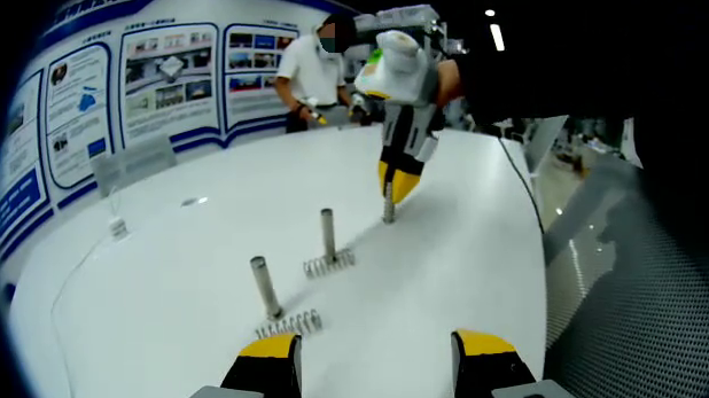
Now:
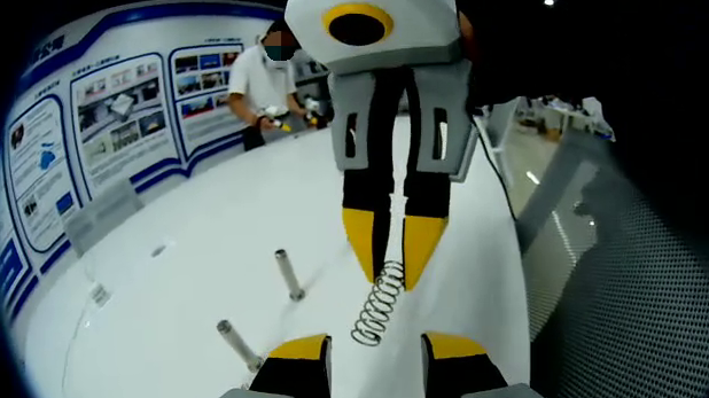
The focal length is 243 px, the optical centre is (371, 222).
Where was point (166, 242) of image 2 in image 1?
[199, 196]
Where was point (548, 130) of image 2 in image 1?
[584, 168]
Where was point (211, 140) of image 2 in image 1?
[253, 118]
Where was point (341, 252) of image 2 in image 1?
[377, 230]
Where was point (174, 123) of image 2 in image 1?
[220, 94]
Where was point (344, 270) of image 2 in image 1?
[379, 245]
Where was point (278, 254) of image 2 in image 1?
[324, 212]
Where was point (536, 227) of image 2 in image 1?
[562, 242]
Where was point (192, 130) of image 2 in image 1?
[236, 104]
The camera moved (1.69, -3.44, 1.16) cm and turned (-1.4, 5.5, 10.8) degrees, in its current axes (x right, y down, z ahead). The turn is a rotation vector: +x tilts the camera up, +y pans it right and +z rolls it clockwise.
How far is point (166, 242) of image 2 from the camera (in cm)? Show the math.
In image 1: (199, 196)
Lens distortion: too large to triangulate
Depth ~ 38.0 cm
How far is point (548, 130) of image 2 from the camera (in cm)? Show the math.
In image 1: (584, 168)
Lens distortion: too large to triangulate
Depth ~ 311.9 cm
